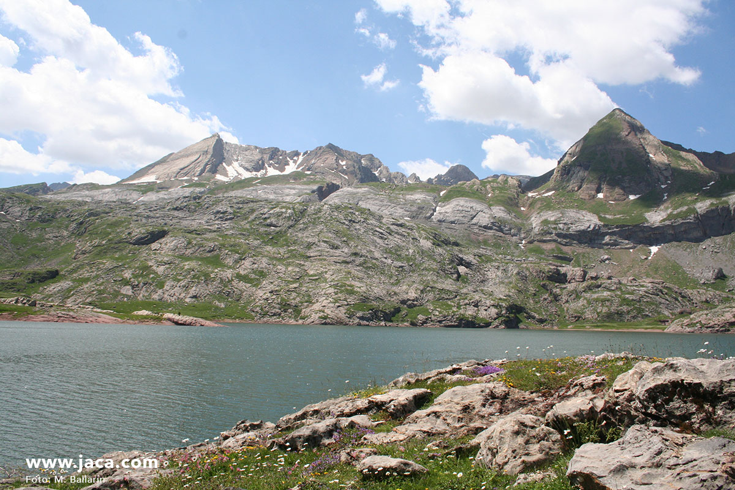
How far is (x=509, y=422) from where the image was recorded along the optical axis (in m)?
13.9

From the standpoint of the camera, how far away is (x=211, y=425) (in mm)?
37219

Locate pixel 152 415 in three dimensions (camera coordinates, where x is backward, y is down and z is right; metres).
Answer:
(-39.59, 17.20, -21.71)

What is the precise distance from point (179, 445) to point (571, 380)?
29990mm

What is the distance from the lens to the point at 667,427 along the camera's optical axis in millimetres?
11445

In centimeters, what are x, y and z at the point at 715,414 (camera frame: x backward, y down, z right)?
(-1113, 480, 987)

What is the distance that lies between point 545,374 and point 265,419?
27615mm

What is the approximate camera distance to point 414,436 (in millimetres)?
18250

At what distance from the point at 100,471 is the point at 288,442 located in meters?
11.5

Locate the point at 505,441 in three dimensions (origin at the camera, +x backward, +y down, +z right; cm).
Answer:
(-1327, 665, 467)

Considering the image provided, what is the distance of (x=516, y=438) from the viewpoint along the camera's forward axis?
520 inches

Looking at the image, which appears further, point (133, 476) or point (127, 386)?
point (127, 386)

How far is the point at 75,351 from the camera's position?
3088 inches

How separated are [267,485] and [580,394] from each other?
1333 centimetres

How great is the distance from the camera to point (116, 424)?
3653 centimetres

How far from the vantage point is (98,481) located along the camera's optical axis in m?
18.6

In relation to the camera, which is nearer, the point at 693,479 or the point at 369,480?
the point at 693,479

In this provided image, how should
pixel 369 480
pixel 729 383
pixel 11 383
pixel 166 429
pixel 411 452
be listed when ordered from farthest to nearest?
1. pixel 11 383
2. pixel 166 429
3. pixel 411 452
4. pixel 369 480
5. pixel 729 383

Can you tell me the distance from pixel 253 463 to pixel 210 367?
54.0m

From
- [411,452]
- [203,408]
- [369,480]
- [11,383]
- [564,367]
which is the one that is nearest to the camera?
[369,480]

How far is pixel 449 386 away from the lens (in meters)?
25.8

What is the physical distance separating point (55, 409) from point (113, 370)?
21558 mm

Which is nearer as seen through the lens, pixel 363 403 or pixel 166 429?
pixel 363 403
